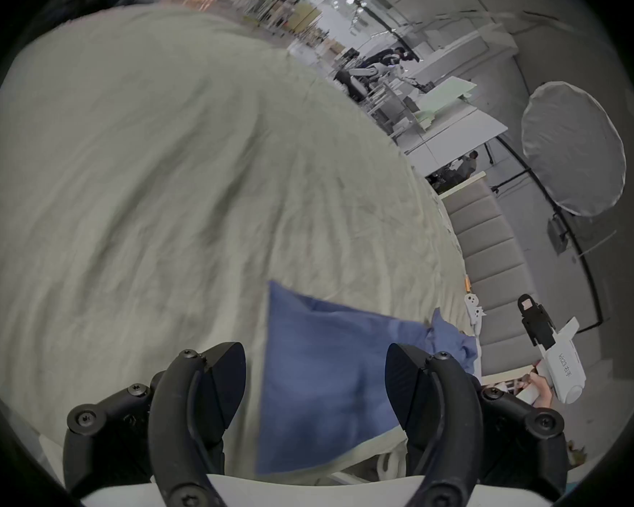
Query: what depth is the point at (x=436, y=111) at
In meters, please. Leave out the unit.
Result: 2.752
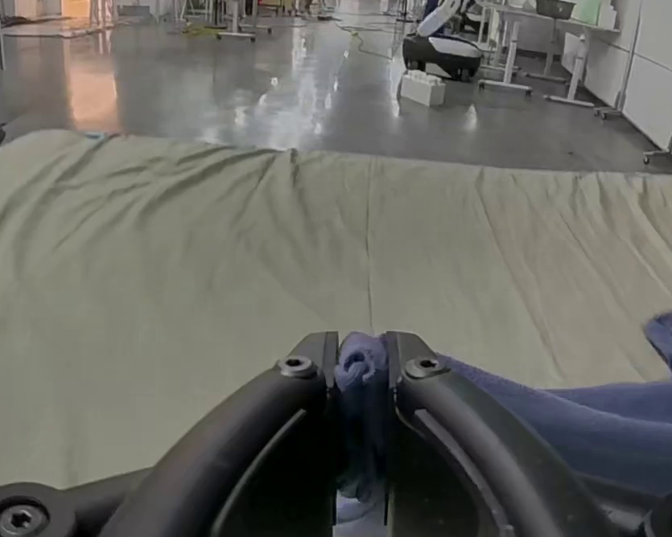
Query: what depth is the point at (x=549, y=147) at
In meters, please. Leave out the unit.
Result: 2.532
